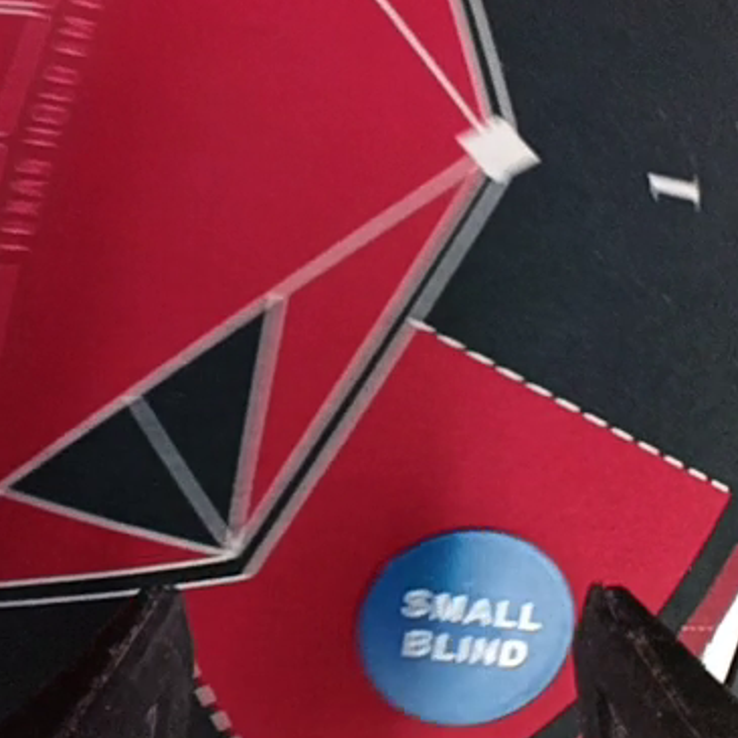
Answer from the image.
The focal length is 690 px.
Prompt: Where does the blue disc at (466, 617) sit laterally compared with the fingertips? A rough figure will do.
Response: My estimate is 2 cm right.

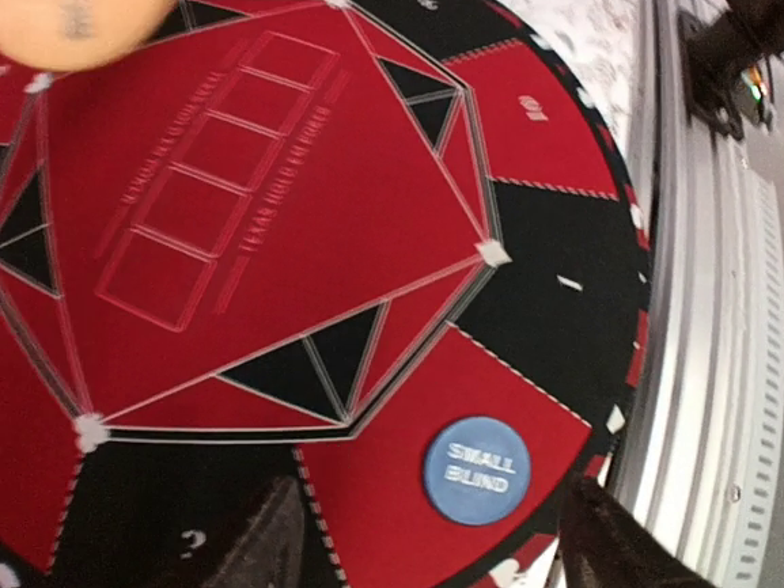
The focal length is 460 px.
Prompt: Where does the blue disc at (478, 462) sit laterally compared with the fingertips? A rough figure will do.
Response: My estimate is 2 cm right.

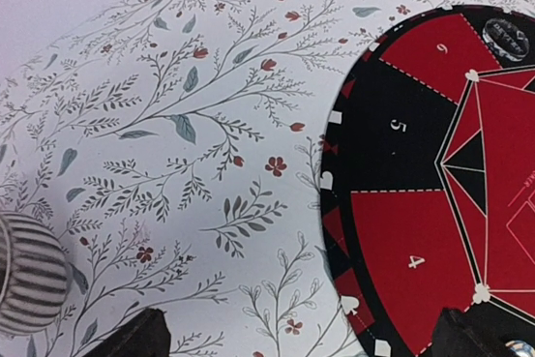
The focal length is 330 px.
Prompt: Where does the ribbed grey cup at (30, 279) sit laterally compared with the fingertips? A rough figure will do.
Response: My estimate is 19 cm left.

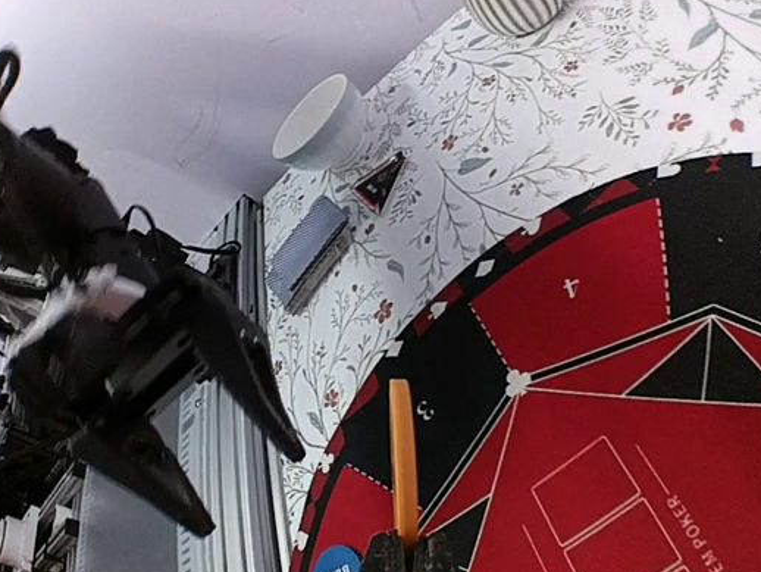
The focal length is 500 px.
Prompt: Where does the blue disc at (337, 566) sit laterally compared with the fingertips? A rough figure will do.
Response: My estimate is 4 cm left.

